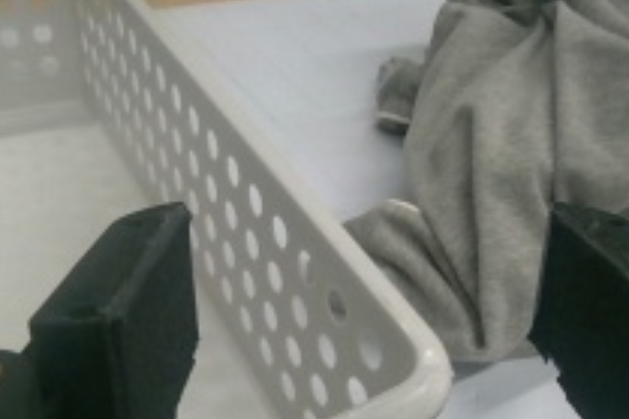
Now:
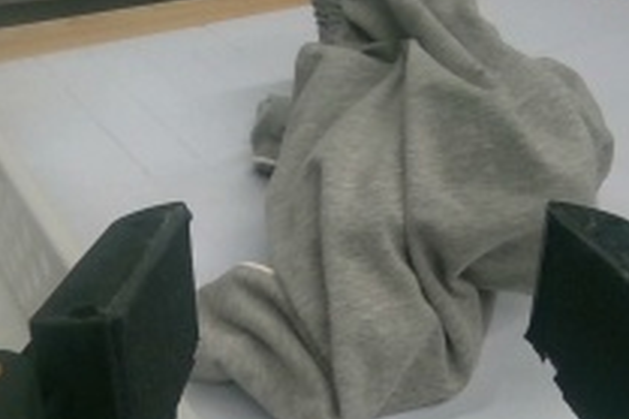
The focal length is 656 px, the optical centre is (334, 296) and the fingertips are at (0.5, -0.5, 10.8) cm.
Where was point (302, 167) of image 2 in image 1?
[446, 116]
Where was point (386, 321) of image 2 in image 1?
[530, 262]
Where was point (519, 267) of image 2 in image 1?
out of view
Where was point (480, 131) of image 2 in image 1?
out of view
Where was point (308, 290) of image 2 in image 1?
[456, 228]
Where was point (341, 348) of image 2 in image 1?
[490, 282]
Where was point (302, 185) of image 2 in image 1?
[449, 131]
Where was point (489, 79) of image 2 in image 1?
out of view
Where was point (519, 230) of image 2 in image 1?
out of view
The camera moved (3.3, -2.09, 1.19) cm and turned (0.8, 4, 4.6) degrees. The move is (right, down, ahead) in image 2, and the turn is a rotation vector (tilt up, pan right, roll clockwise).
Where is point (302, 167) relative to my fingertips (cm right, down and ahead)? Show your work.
In image 1: (446, 116)
Lens distortion: small
Without the rotation = (446, 116) rotated by (-0.8, -4, -4.6) degrees = (385, 121)
Disparity in x = 385 - 302 = 83 px
Pixels from centre = 385 - 334 = 51 px
Depth = (focal length * move right - pixels from centre * move ahead) / disparity = (656 * 3.3 - 51 * 1.19) / 83 = (2164.8 - 60.69) / 83 = 2104.11 / 83 = 25.4 cm
Right of the camera = (x - centre x) * depth / focal length = (302 - 334) * 25.4 / 656 = -1.2 cm
Down from the camera = (y - centre y) * depth / focal length = (167 - 296) * 25.4 / 656 = -5.0 cm
From the fingertips = (right, down, depth) - fingertips = (-1.2, -5.0, 25.4) - (0.5, -0.5, 10.8) = (-1.7, -4.5, 14.6) cm
Between the fingers? no
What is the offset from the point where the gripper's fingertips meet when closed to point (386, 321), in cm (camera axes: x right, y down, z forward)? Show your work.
In image 1: (530, 262)
Lens distortion: small
Without the rotation = (530, 262) rotated by (-0.8, -4, -4.6) degrees = (478, 258)
Disparity in x = 478 - 386 = 92 px
Pixels from centre = 478 - 334 = 144 px
Depth = (focal length * move right - pixels from centre * move ahead) / disparity = (656 * 3.3 - 144 * 1.19) / 92 = (2164.8 - 171.36) / 92 = 1993.44 / 92 = 21.7 cm
Right of the camera = (x - centre x) * depth / focal length = (386 - 334) * 21.7 / 656 = 1.7 cm
Down from the camera = (y - centre y) * depth / focal length = (321 - 296) * 21.7 / 656 = 0.8 cm
From the fingertips = (right, down, depth) - fingertips = (1.7, 0.8, 21.7) - (0.5, -0.5, 10.8) = (1.2, 1.3, 10.9) cm
Between the fingers? no
